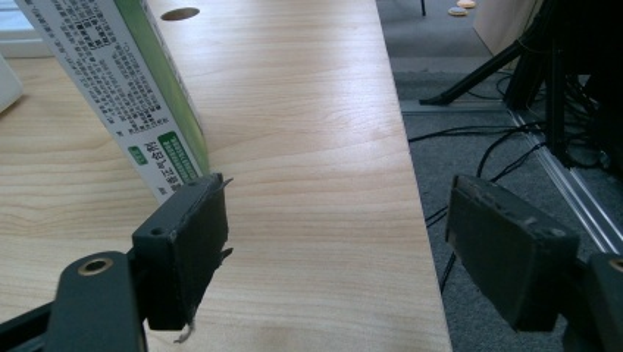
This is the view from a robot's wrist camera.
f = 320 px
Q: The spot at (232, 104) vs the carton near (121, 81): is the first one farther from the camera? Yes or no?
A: Yes.
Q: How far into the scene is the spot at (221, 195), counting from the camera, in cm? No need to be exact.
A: 9 cm.
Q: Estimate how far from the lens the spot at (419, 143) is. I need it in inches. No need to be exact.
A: 45 in.
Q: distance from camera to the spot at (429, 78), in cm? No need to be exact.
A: 146 cm.
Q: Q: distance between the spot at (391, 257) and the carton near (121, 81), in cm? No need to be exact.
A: 13 cm.
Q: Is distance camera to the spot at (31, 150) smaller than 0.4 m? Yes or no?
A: Yes.
